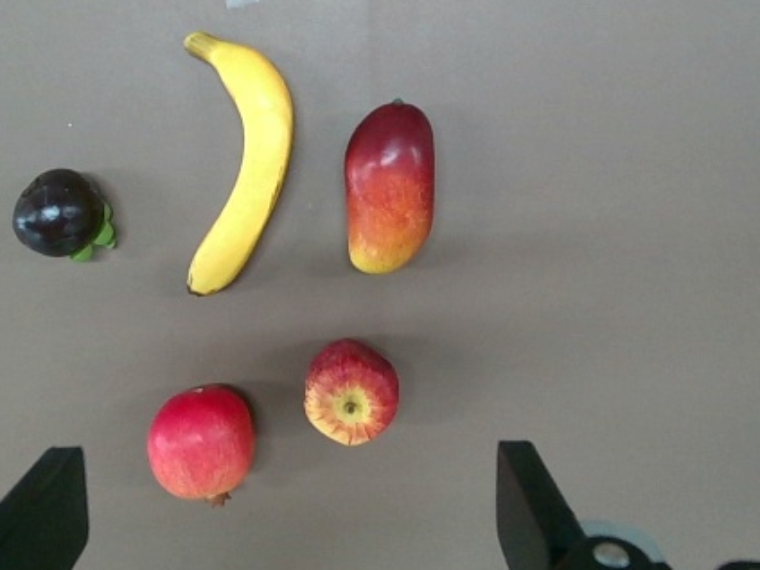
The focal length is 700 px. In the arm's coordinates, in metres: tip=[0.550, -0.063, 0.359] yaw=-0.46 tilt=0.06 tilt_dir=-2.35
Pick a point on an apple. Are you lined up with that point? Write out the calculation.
Apple: pixel (353, 382)
Where the gripper would land: (334, 211)
Gap right in the image ≈ 0.012 m
Gap up in the image ≈ -0.111 m
Image right, in the arm's axes = (cos(yaw), sin(yaw)) = (cos(-0.46), sin(-0.46)) = (0.896, -0.444)
Image up, in the arm's axes = (-sin(yaw), cos(yaw)) = (0.444, 0.896)
Move = gap right * image right + gap up * image up = 0.012 * (0.896, -0.444) + (-0.111) * (0.444, 0.896) = (-0.039, -0.105) m
New position = tip + move = (0.550, -0.063) + (-0.039, -0.105) = (0.511, -0.168) m
Distance to move = sqrt((-0.039)^2 + (-0.105)^2) = 0.112 m
Lined up (within 0.02 m)? 0.112 >= 0.02, so no
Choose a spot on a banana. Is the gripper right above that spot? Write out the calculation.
Banana: pixel (259, 94)
Where the gripper would land: (334, 211)
Gap right in the image ≈ -0.049 m
Gap up in the image ≈ 0.088 m
Image right, in the arm's axes = (cos(yaw), sin(yaw)) = (cos(-0.46), sin(-0.46)) = (0.896, -0.444)
Image up, in the arm's axes = (-sin(yaw), cos(yaw)) = (0.444, 0.896)
Move = gap right * image right + gap up * image up = -0.049 * (0.896, -0.444) + 0.088 * (0.444, 0.896) = (-0.005, 0.101) m
New position = tip + move = (0.550, -0.063) + (-0.005, 0.101) = (0.545, 0.038) m
Distance to move = sqrt((-0.005)^2 + 0.101^2) = 0.101 m
Lined up (within 0.02 m)? 0.101 >= 0.02, so no
